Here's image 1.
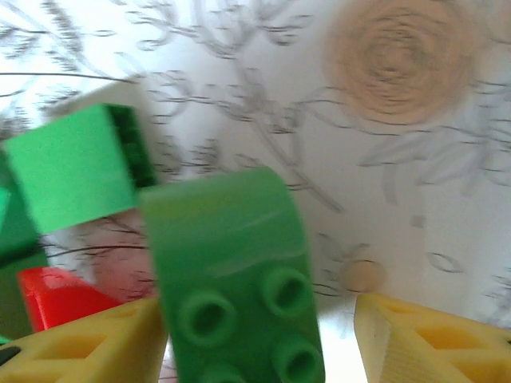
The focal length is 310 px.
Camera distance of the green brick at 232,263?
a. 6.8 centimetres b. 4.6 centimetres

a

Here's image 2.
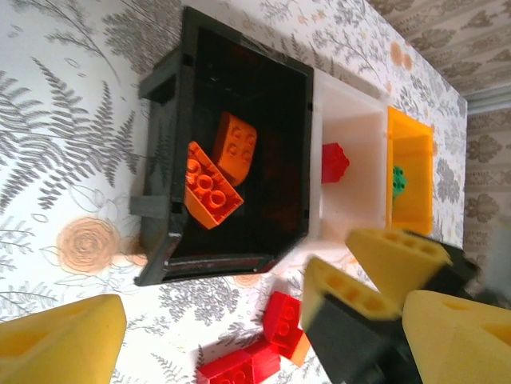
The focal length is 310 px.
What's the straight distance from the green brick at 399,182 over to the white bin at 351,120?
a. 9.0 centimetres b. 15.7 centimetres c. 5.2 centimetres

a

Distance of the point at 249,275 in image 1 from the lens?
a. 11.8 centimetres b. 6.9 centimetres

b

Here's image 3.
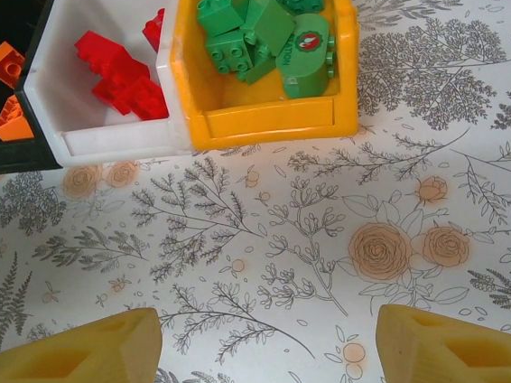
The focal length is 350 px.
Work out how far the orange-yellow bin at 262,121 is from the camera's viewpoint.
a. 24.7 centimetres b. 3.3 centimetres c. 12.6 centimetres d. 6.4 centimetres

a

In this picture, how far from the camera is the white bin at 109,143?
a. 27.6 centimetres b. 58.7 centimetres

a

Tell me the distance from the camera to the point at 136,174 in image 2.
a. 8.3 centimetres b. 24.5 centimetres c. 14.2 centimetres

b

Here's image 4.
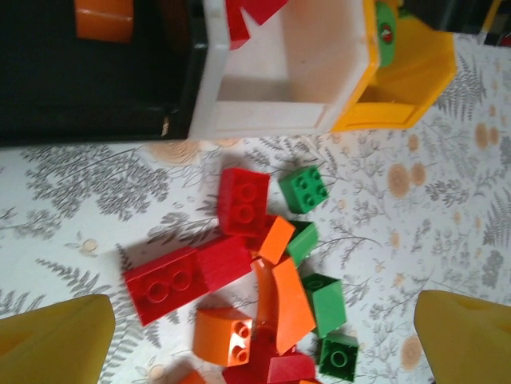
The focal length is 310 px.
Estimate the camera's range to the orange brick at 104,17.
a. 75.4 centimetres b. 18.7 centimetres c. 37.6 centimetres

b

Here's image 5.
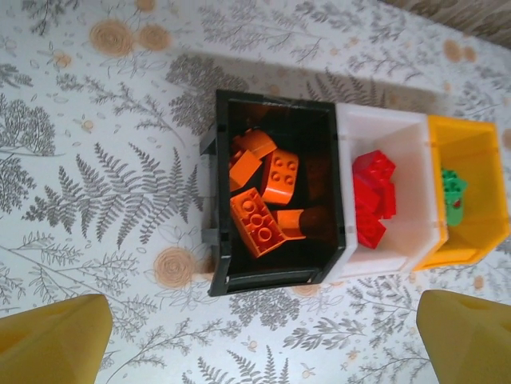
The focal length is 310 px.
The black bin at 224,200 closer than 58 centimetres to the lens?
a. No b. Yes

b

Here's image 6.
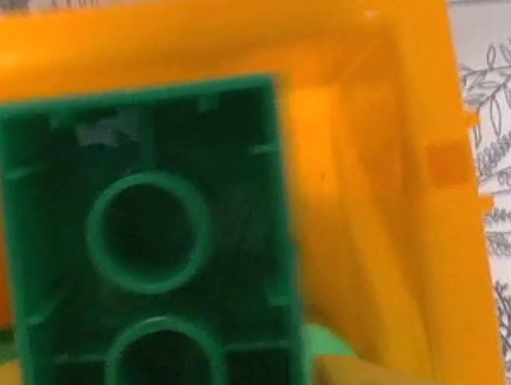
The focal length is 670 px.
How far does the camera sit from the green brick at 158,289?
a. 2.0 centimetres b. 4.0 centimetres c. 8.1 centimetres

c

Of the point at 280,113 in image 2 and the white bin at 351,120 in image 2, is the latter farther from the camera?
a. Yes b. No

a

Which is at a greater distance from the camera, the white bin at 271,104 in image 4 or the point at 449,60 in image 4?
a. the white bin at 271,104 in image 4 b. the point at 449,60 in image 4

b

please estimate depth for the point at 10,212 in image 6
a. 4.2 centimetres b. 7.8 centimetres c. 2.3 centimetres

b

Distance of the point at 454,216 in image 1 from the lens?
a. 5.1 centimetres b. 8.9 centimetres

b

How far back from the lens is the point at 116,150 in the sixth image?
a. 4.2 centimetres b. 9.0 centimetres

b

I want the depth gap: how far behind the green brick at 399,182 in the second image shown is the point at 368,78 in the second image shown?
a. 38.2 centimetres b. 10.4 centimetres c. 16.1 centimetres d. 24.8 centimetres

b

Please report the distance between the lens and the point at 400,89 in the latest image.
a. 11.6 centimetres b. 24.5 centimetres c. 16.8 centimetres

a

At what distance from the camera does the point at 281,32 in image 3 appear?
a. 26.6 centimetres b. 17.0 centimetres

a

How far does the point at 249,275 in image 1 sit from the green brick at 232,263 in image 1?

0.5 centimetres

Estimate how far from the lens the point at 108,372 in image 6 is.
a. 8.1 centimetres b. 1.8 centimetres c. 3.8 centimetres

a

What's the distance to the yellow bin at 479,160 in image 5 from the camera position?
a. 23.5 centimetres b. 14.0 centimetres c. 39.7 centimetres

c

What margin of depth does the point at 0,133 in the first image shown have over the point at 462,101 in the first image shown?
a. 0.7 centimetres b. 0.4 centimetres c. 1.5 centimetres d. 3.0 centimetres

d

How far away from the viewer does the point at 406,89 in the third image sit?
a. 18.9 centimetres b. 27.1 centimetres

b

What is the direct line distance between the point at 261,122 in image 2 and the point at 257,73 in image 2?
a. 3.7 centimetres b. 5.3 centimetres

b

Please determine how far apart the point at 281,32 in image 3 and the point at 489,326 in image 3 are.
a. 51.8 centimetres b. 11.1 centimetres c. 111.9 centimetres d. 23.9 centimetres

d

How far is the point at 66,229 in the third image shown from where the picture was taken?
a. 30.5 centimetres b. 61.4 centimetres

a

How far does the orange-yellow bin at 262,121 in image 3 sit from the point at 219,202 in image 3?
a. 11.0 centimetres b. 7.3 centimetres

b

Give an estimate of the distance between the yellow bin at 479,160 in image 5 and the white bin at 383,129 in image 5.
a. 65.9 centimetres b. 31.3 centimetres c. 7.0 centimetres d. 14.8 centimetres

d

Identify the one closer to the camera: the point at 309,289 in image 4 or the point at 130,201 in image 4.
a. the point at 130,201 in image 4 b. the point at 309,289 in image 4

a

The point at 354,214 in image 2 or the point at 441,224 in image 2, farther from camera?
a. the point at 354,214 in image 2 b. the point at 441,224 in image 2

b

